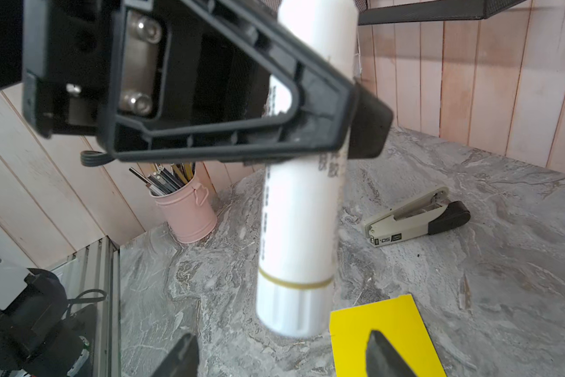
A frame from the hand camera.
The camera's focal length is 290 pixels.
Operator: Suppose the lens faces south horizontally: is the grey stapler more to the east or west of the image centre?
Robot: West.
Operator: Would tapping the grey stapler from the left move it closer to the middle of the image?
Robot: No.
